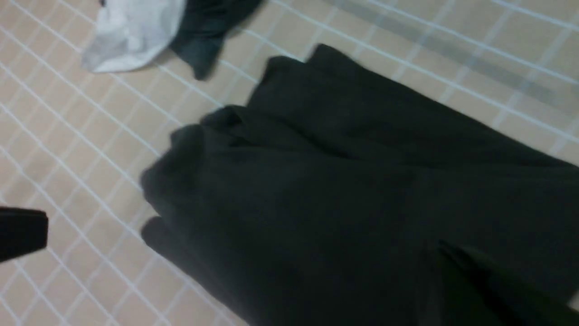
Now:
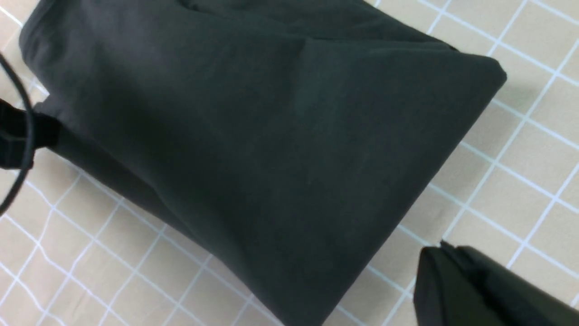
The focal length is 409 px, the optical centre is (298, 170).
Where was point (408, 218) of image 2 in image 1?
out of view
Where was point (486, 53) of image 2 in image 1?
out of view
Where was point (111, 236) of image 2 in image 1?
out of view
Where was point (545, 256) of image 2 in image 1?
out of view
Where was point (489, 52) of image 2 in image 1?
out of view
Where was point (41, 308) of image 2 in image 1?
out of view
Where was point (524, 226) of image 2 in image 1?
out of view
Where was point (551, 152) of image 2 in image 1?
out of view
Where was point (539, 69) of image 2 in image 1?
out of view
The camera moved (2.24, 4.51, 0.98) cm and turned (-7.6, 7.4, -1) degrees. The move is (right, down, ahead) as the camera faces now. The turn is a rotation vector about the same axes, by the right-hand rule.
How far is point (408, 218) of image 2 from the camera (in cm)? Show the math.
In image 1: out of view, so can't triangulate
Estimated depth ~ 31.2 cm
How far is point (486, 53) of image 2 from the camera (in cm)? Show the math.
In image 1: out of view, so can't triangulate
Estimated depth ~ 31.1 cm
